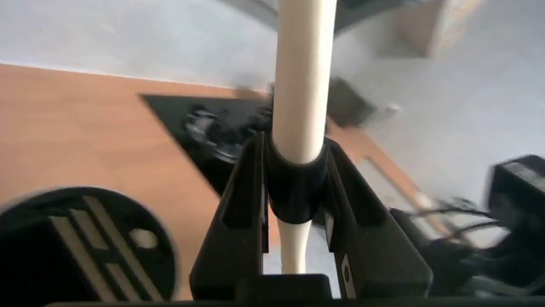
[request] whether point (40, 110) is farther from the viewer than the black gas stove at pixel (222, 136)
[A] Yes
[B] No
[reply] [B]
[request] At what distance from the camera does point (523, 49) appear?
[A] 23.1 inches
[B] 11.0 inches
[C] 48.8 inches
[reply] [C]
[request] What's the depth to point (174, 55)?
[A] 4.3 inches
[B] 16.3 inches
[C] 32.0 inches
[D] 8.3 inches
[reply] [C]
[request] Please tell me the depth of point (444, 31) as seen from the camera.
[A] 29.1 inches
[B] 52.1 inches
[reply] [B]
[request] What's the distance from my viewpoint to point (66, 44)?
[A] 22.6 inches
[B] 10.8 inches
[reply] [A]
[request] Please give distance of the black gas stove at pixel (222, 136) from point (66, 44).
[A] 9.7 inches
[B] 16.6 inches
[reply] [B]
